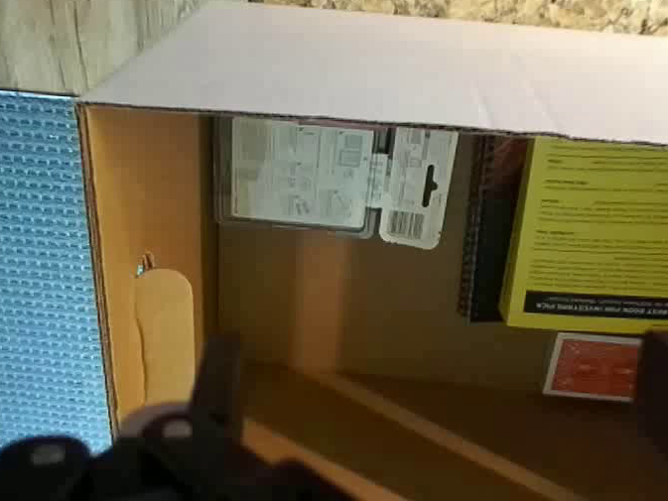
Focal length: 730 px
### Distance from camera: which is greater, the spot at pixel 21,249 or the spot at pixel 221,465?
spot at pixel 21,249

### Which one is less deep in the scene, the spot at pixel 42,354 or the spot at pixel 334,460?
spot at pixel 334,460

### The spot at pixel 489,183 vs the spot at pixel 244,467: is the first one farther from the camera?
yes

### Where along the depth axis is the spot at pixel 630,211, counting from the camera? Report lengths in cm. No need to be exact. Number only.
52

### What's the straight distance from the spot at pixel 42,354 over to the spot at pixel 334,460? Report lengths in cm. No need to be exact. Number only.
135

